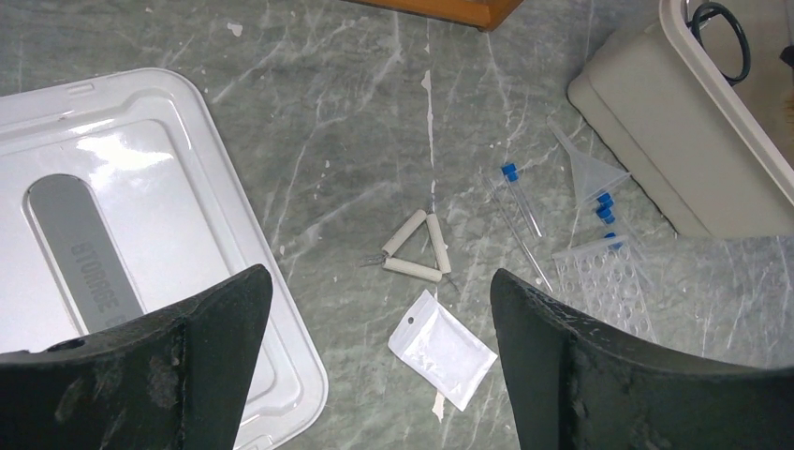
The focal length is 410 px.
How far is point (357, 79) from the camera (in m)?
0.371
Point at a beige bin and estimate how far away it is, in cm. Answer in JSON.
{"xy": [696, 131], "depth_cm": 38.1}
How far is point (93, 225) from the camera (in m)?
0.266
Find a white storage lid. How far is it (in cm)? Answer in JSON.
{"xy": [117, 130], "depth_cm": 28.2}
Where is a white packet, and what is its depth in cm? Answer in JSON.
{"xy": [433, 344], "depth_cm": 35.2}
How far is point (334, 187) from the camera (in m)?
0.347
